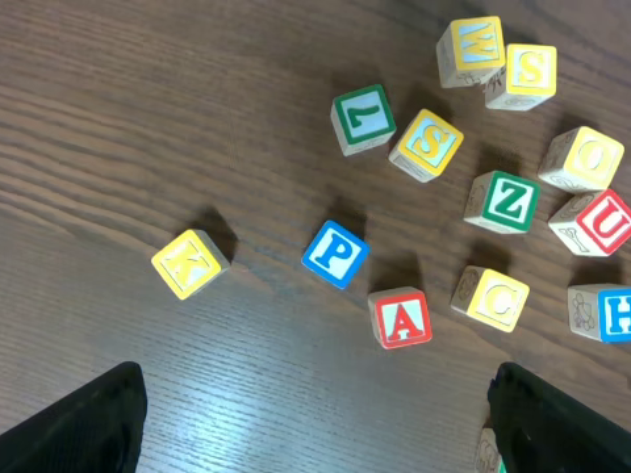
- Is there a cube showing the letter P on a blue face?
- Yes, there is.
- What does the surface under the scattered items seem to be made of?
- Dark brown wood or wood-look material
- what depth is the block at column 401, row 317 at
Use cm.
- 24.6 cm
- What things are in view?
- Several letter cubes with colored faces are scattered on a dark brown wood-grain surface, with two black gripper fingers at the bottom corners.
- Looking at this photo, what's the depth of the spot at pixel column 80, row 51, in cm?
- 27.5 cm
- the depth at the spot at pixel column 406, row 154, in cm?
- 24.9 cm
